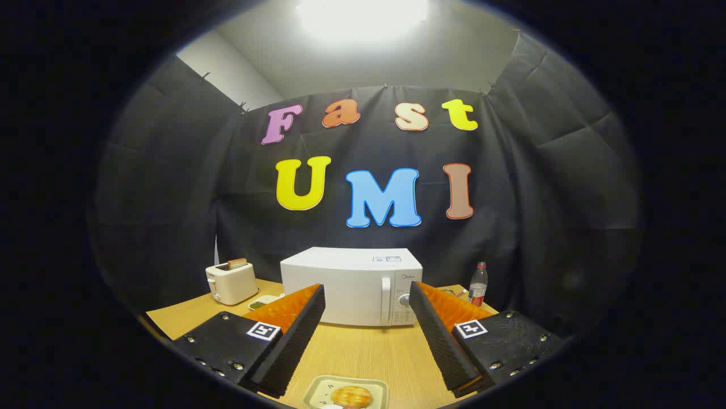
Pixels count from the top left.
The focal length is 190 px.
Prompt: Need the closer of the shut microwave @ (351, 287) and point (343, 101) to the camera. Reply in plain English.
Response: Of the two, the shut microwave @ (351, 287) and point (343, 101), the one nearest the camera is the shut microwave @ (351, 287).

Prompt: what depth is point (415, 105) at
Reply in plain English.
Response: Point (415, 105) has a depth from the camera of 88.6 cm.

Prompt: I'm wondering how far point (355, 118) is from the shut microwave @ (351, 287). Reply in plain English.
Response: In the real scene, the shut microwave @ (351, 287) and point (355, 118) are separated by 95.5 cm, point to point.

